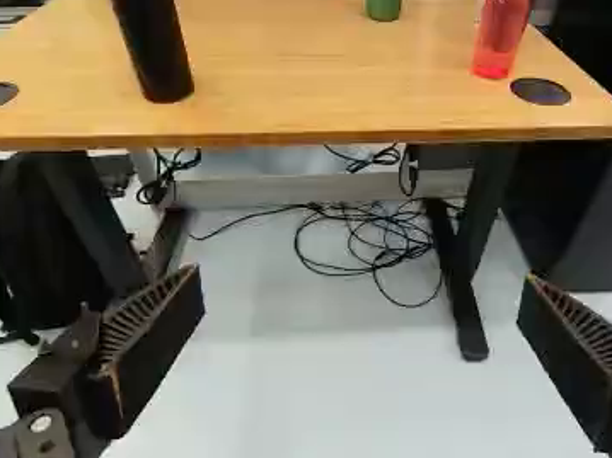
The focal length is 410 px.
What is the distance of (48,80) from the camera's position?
64.8 cm

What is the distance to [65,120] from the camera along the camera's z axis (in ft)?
1.856

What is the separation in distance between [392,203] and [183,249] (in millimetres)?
703

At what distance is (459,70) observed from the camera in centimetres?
63.9

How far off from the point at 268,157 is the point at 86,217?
66.2cm

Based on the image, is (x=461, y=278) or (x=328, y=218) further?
(x=328, y=218)

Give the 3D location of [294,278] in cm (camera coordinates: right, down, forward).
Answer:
(-3.1, 14.3, 122.5)

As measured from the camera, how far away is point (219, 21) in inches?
32.78

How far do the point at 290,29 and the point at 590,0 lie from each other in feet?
2.234

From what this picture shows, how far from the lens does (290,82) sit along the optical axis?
0.625 m

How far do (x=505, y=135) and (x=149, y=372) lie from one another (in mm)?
523

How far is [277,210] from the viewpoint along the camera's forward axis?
143.6 cm

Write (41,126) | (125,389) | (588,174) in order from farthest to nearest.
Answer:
1. (588,174)
2. (41,126)
3. (125,389)

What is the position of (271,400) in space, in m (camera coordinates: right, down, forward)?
(-0.073, 0.392, 0.993)

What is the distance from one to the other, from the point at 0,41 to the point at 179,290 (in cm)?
84.8

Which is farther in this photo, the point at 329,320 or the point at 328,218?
the point at 328,218

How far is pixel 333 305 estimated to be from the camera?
115.3 cm

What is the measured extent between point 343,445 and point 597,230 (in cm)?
76.8

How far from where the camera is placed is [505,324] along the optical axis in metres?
1.065

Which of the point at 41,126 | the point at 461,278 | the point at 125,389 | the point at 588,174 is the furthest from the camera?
the point at 461,278

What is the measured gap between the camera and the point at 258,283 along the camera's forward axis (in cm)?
122.8

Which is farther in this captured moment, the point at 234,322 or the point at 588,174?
the point at 234,322

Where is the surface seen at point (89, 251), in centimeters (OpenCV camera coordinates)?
(-47.0, 4.5, 97.4)
